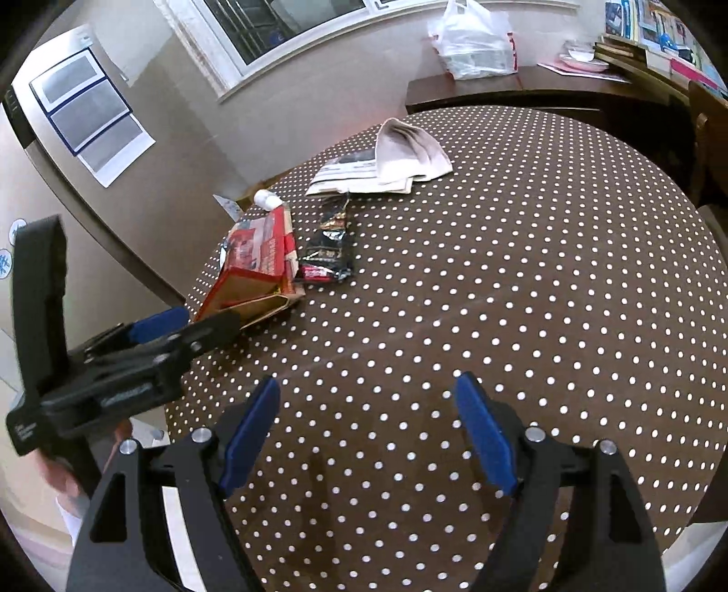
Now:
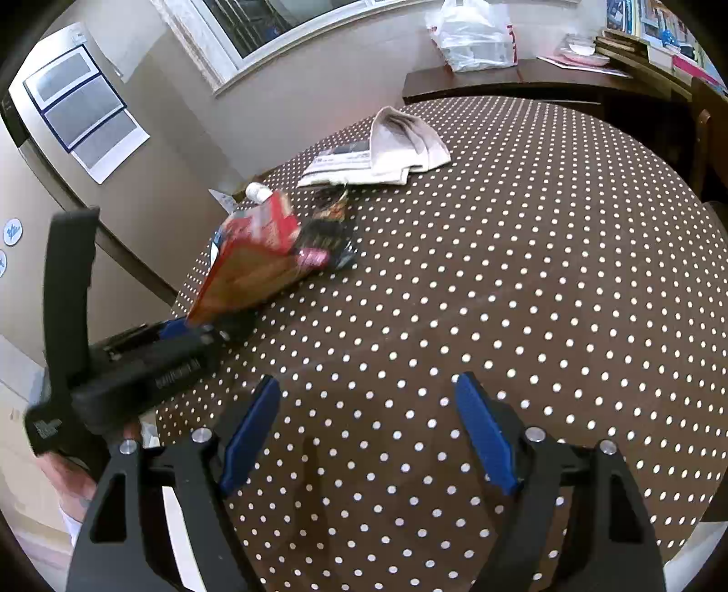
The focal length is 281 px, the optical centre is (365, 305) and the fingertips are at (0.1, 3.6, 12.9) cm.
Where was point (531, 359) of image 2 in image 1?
[527, 355]
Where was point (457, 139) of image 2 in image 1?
[458, 148]
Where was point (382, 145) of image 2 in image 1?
[387, 155]
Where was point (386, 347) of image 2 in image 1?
[392, 345]
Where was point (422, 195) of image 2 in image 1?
[426, 203]
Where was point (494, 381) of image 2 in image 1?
[493, 375]
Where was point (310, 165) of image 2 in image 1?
[318, 174]
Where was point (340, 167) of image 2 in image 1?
[347, 176]
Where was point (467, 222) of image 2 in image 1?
[467, 229]
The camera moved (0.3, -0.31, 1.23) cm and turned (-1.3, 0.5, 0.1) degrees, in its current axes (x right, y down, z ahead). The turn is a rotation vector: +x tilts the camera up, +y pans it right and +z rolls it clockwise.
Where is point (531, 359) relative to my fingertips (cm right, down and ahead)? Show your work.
Match in image 1: (527, 355)
Lens distortion: too large to triangulate
Depth by eye: about 11.7 cm
Right of the camera: about 8.0 cm
Down from the camera: about 2.6 cm
Offset = (right, down, depth) - fingertips = (8.0, 2.6, 11.7) - (0.1, 3.6, 12.9) = (7.9, -1.0, -1.2) cm
Is that point where the fingertips would close? no
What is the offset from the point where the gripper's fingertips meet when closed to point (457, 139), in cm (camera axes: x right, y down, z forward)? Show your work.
Match in image 1: (458, 148)
Lens distortion: too large to triangulate
Depth by eye: about 24.3 cm
Right of the camera: about 9.5 cm
Down from the camera: about -17.3 cm
Offset = (right, down, depth) - fingertips = (9.5, -17.3, 24.3) - (0.1, 3.6, 12.9) = (9.4, -20.9, 11.4) cm
Is that point where the fingertips would close? no
